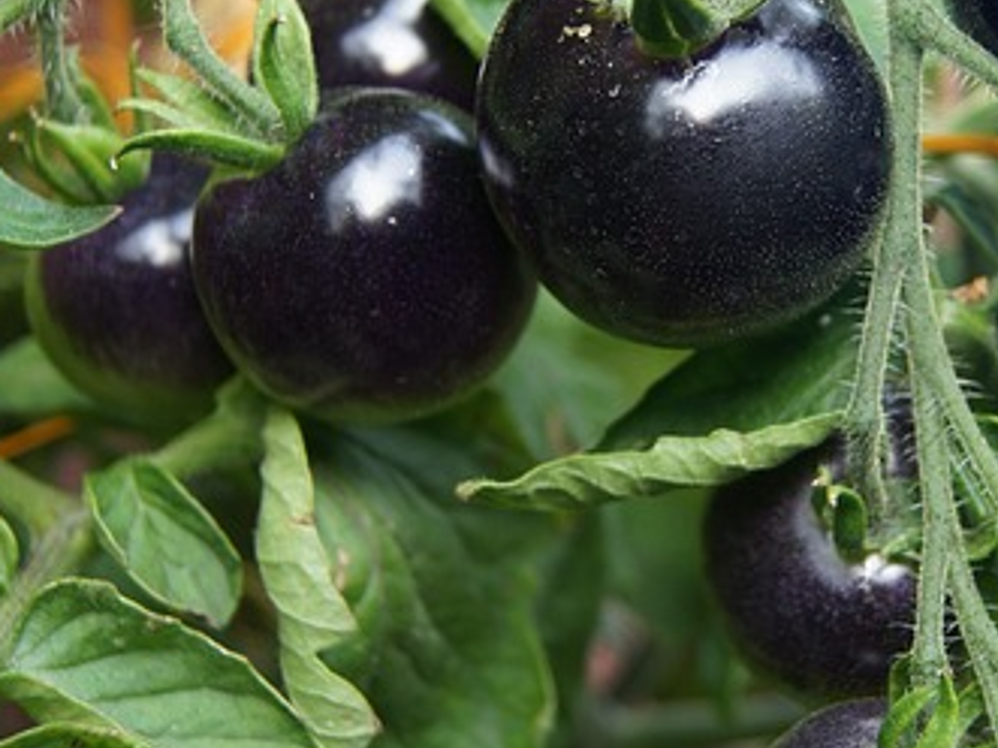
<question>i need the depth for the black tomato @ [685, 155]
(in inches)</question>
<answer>The black tomato @ [685, 155] sits about 13.1 inches away.</answer>
